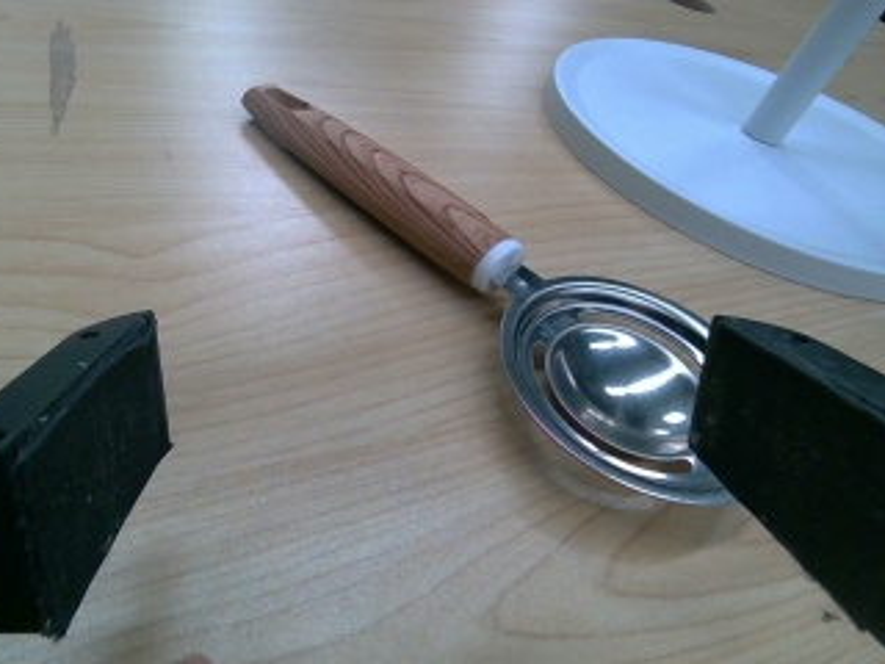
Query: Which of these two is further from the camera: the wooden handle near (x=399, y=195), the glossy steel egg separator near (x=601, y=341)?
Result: the wooden handle
